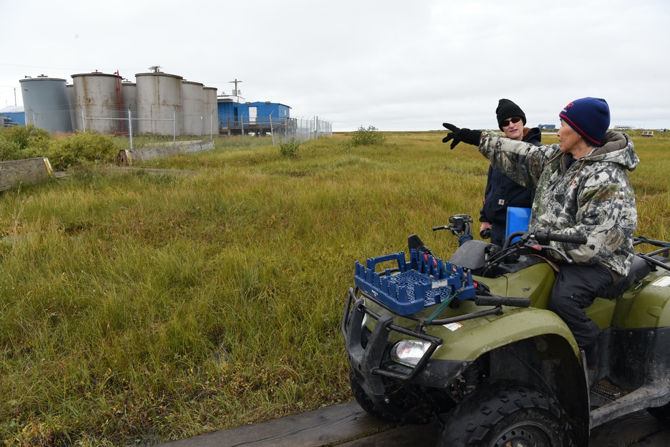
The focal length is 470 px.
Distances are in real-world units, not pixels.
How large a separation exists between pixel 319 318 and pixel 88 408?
1.58 meters

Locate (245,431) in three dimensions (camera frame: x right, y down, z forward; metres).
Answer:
(-0.51, 1.18, 2.65)

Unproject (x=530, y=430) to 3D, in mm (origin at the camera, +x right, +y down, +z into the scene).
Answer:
(816, 866, 1957)

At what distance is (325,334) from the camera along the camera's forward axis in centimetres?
348

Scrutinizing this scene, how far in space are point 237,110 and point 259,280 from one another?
3475 centimetres

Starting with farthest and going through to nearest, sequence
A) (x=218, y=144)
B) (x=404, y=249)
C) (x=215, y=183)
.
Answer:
1. (x=218, y=144)
2. (x=215, y=183)
3. (x=404, y=249)

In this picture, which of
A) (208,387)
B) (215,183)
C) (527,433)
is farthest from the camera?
(215,183)

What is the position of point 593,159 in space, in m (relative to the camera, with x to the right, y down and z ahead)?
(1.25, -0.31, 2.27)

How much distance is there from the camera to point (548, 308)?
2.25 metres

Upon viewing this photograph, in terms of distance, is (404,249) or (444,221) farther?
(444,221)

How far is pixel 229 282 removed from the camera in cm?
401

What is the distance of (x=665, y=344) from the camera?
2.33m

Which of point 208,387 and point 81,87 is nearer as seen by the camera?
point 208,387

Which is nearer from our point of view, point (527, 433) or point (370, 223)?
point (527, 433)

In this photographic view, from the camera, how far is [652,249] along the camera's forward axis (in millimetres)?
5055

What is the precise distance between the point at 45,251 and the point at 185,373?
253 centimetres

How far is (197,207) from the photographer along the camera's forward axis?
21.4 feet

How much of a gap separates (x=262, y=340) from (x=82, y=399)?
1.15 m

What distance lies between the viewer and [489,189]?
12.2 feet

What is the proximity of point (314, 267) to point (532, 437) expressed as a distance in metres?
2.70

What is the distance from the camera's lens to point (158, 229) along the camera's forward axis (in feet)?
18.3

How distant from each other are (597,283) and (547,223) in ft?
1.33

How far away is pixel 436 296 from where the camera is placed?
1.95 meters
